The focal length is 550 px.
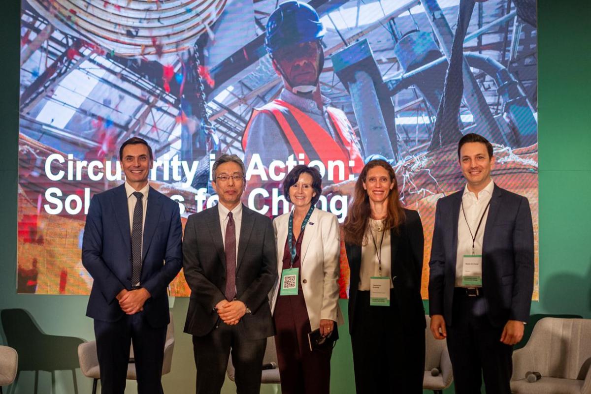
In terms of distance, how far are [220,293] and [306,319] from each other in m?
0.52

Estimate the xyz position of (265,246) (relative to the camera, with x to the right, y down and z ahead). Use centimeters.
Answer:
(-17, 29, 323)

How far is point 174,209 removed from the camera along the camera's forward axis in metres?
3.37

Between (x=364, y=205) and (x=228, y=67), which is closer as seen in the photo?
(x=364, y=205)

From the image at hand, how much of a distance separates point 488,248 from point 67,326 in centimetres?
355

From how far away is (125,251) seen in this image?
3.20 meters

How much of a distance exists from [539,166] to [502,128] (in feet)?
1.40

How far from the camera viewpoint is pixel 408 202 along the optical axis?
4.40 metres

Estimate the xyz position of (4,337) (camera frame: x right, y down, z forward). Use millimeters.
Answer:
(-2495, 1204, 4758)

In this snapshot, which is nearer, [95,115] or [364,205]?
[364,205]

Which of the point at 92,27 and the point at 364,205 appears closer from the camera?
the point at 364,205

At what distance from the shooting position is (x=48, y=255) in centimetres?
462

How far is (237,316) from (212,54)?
2.42m

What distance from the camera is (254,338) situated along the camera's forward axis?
3088mm

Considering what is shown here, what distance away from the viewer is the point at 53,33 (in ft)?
15.4

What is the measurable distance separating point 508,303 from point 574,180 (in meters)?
1.95

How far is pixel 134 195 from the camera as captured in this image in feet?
11.0

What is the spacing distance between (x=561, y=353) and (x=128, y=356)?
9.71ft

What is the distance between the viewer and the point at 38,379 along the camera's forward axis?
473 centimetres

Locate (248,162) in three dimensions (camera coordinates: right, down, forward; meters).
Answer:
(-0.38, -0.28, 4.52)

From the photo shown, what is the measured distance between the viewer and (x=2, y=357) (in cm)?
397
